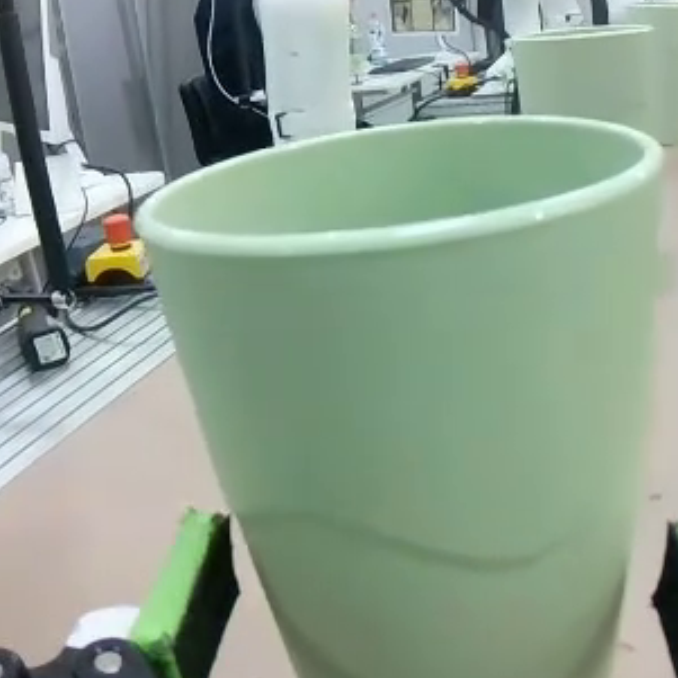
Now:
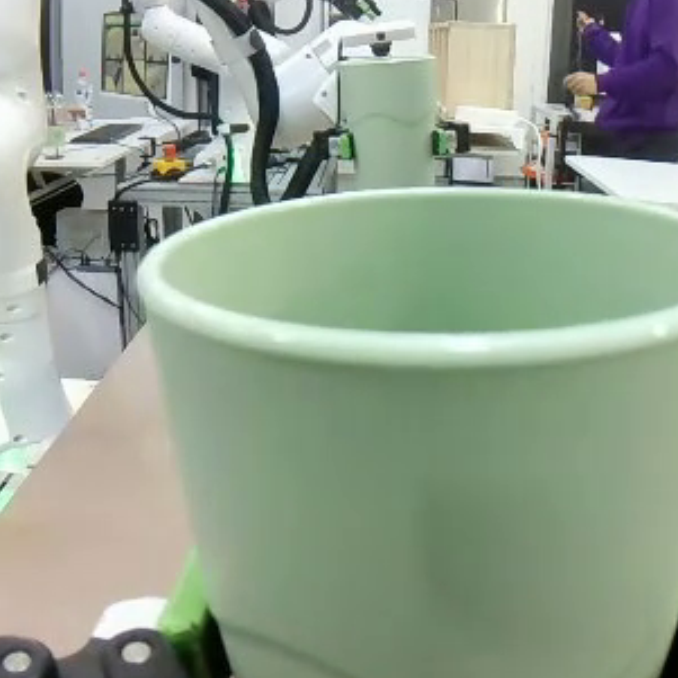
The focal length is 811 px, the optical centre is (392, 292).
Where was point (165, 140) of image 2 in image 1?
[457, 66]
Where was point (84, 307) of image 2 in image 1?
hidden
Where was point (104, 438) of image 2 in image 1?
hidden
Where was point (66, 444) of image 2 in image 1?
hidden
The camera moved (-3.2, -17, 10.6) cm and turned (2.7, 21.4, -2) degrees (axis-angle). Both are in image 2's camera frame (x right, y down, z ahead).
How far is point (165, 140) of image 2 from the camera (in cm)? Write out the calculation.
In image 1: (457, 66)
Lens distortion: too large to triangulate
Estimated depth ≈ 265.3 cm
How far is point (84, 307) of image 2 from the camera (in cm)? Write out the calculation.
In image 1: hidden, so can't triangulate
Estimated depth ≈ 247.3 cm
